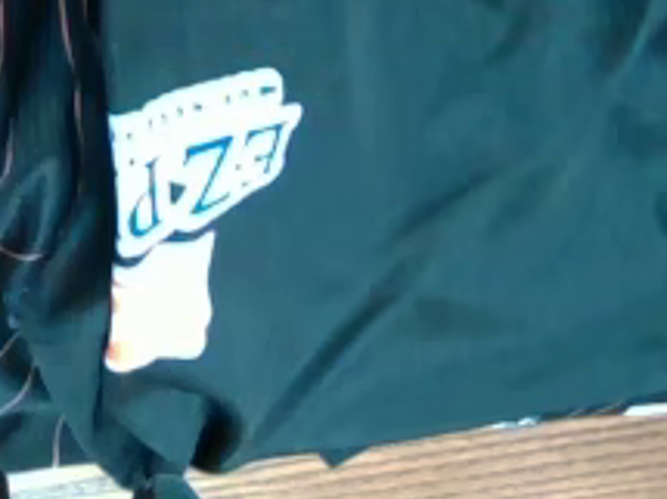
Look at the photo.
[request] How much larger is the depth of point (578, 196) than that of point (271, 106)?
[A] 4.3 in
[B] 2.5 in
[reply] B
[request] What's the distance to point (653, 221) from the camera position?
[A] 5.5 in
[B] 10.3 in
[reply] B
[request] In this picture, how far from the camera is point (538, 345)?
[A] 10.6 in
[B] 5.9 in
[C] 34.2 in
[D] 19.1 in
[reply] A
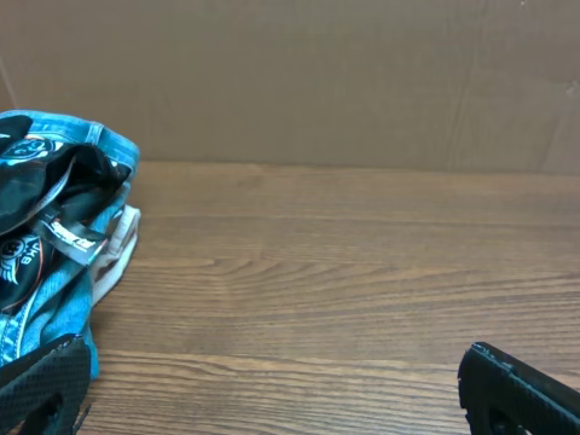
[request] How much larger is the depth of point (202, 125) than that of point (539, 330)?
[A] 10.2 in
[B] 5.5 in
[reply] A
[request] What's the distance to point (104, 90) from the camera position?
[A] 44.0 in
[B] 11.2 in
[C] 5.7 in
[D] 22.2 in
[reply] D
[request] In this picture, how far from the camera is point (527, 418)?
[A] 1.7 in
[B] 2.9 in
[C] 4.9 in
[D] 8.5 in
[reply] B
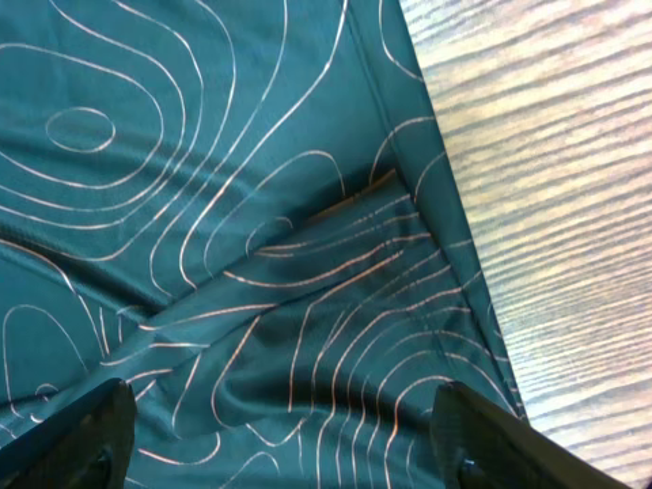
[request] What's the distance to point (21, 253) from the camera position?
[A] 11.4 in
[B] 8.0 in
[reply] B
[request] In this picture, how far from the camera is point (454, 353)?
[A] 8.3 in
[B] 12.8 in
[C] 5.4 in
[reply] A
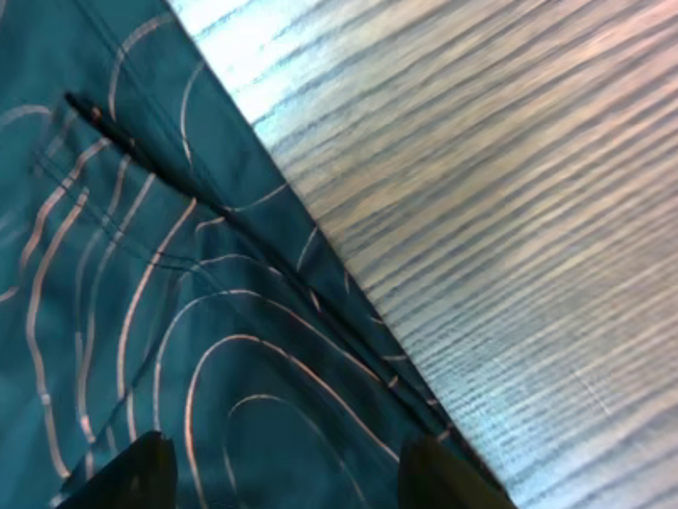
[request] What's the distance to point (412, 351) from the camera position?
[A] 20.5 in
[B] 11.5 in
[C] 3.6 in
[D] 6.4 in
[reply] D
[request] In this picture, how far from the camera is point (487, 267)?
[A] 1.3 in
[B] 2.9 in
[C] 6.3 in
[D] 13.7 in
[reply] C
